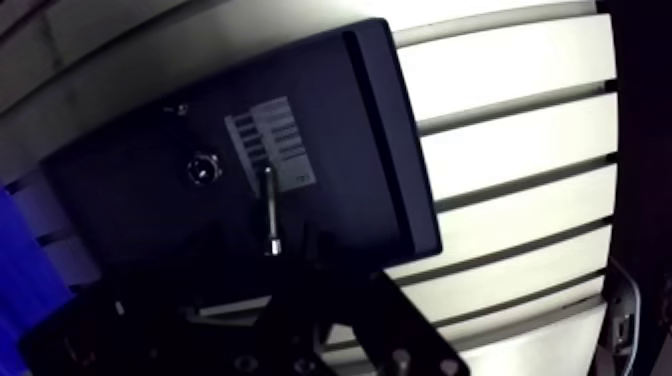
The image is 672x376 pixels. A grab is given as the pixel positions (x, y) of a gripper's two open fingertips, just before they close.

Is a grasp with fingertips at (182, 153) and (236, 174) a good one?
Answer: Yes

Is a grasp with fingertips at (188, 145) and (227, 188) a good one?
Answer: Yes

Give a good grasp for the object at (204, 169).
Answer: [[182, 140], [237, 189]]

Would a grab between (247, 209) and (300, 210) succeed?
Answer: Yes

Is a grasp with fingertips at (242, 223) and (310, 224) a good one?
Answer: Yes

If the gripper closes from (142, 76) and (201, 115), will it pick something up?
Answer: Yes

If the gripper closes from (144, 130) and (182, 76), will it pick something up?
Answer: No

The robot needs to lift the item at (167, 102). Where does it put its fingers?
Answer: [[152, 77], [174, 133]]

